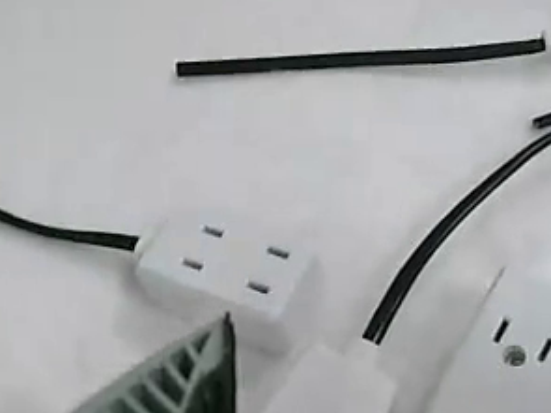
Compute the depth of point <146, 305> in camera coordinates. From where the picture was taken, point <146, 305> is about 229 mm away.
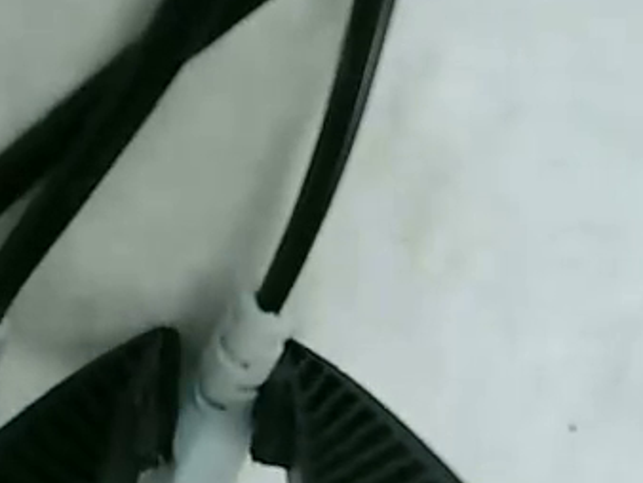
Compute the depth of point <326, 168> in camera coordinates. From where the picture was taken, point <326, 168> is about 98 mm away.
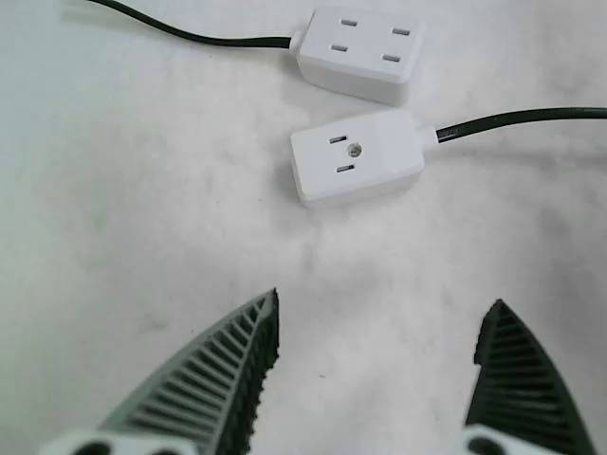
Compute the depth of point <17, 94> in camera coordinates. From where the picture was taken, point <17, 94> is about 192 mm away.
